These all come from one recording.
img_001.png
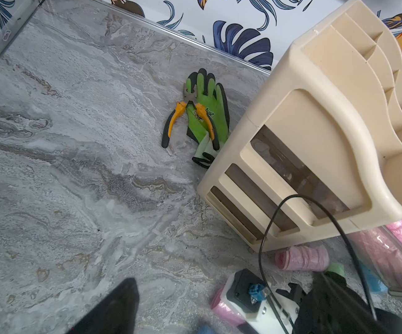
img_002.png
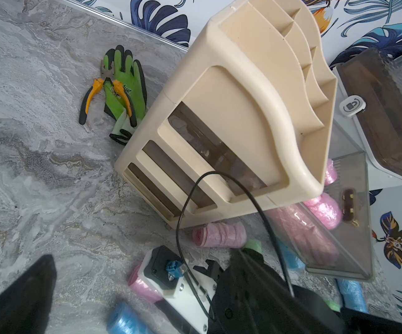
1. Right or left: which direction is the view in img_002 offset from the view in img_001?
Right.
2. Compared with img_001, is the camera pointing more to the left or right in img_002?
Right.
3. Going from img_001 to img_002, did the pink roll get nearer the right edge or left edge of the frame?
Left edge.
